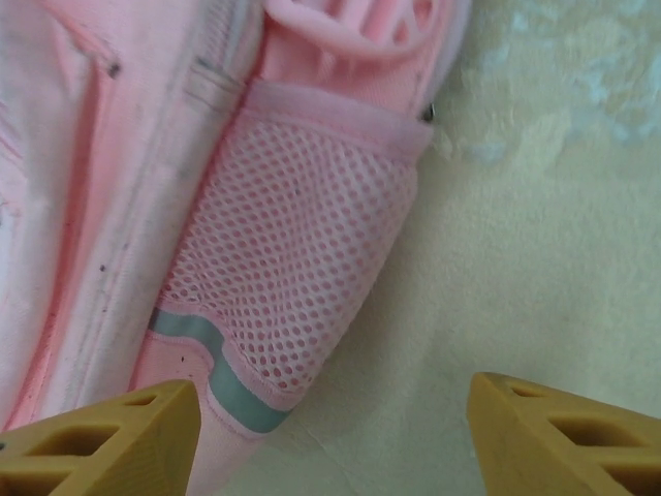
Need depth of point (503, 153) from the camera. about 0.105 metres
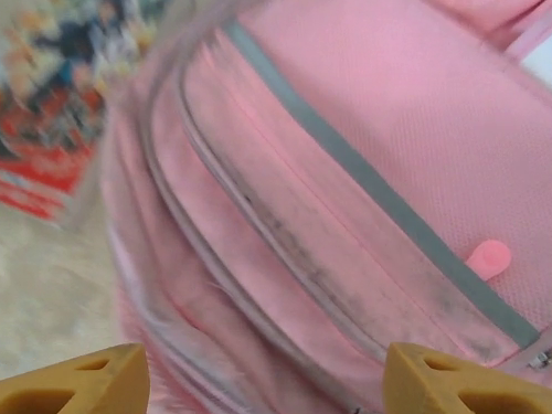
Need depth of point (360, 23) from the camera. about 0.227 metres
